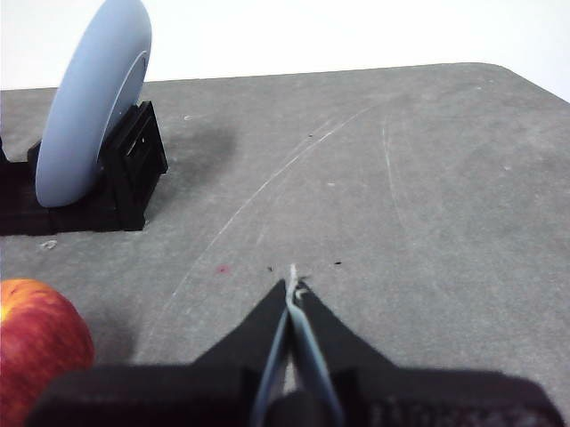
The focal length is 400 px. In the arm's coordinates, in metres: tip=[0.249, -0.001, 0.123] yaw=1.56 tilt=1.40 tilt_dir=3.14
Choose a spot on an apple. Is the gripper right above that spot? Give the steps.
Apple: pixel (46, 342)
Going straight down, the gripper lands: below the image
Error right in the image ≈ -0.117 m
Error up in the image ≈ 0.031 m
Image right, in the arm's axes = (cos(yaw), sin(yaw)) = (cos(1.56), sin(1.56)) = (0.011, 1.000)
Image up, in the arm's axes = (-sin(yaw), cos(yaw)) = (-1.000, 0.011)
Move = error right × image right + error up × image up = -0.117 × (0.011, 1.000) + 0.031 × (-1.000, 0.011) = (-0.032, -0.117) m
New position = tip + move = (0.249, -0.001) + (-0.032, -0.117) = (0.217, -0.118) m
Length of the move = √((-0.032)² + (-0.117)²) = 0.121 m
Lined up (within 0.02 m)? 0.121 ≥ 0.02, so no
